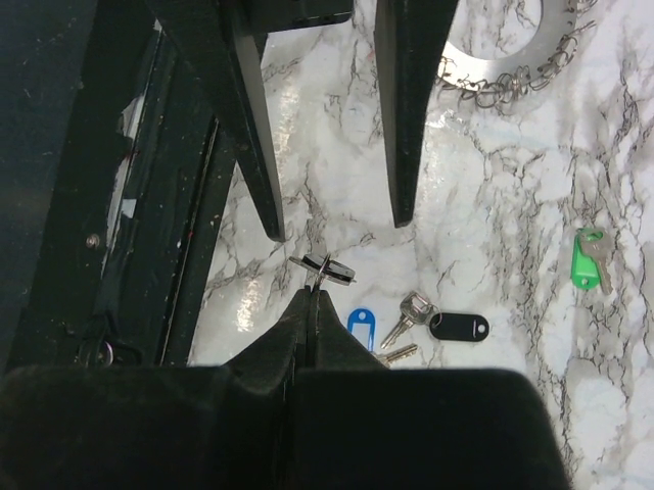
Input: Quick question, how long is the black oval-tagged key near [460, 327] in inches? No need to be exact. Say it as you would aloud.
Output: Two inches.
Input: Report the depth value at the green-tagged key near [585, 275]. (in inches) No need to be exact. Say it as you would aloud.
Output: Thirteen inches.
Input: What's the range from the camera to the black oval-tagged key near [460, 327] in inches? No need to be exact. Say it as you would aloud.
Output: Thirteen inches.
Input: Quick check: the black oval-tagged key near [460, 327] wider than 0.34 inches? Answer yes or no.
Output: Yes.
